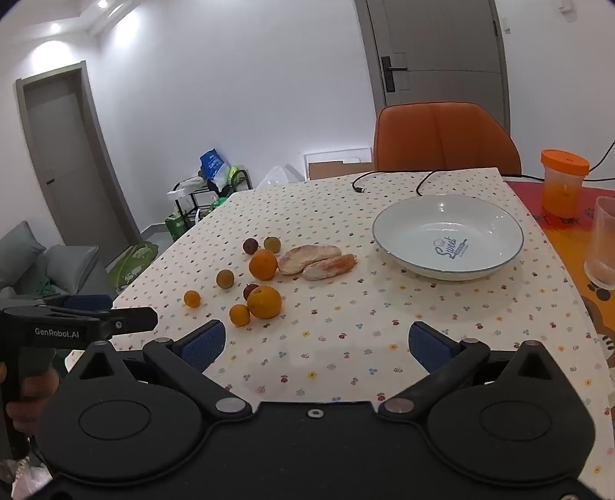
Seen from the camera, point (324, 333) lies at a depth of 29 centimetres.
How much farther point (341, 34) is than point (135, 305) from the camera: 100 centimetres.
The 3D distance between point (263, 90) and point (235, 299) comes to 181 centimetres.
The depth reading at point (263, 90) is 172 centimetres.
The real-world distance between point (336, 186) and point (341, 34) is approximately 142 centimetres.
